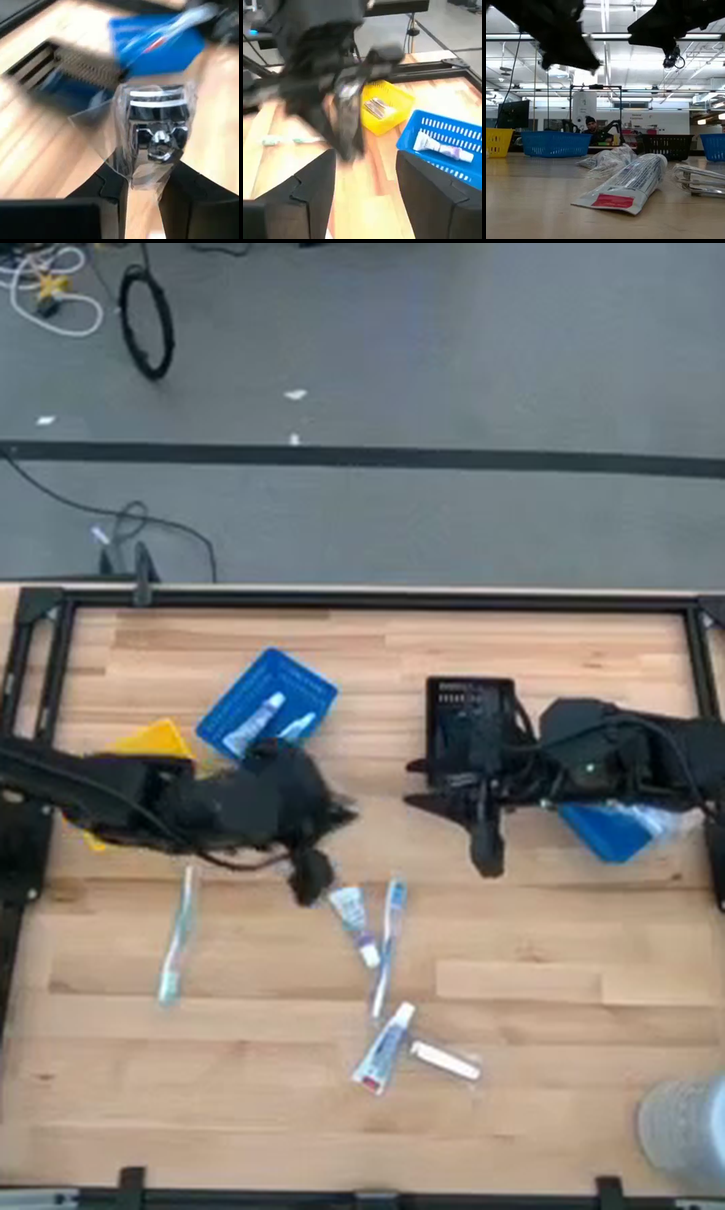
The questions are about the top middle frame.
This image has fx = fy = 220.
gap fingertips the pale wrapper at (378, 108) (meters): 0.39
